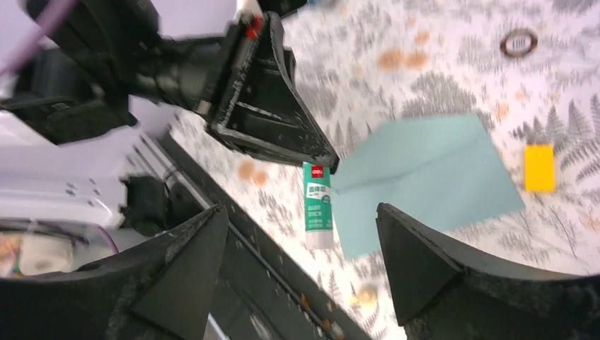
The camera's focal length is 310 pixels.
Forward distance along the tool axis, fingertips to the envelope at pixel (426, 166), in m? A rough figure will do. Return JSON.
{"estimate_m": 0.18}
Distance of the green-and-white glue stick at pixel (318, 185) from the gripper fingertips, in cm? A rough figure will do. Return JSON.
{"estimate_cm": 6}
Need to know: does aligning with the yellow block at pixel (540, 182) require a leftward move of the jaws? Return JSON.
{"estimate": false}
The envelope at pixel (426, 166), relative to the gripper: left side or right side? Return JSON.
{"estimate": "right"}
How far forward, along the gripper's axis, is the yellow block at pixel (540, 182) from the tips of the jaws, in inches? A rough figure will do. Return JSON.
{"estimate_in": 5}
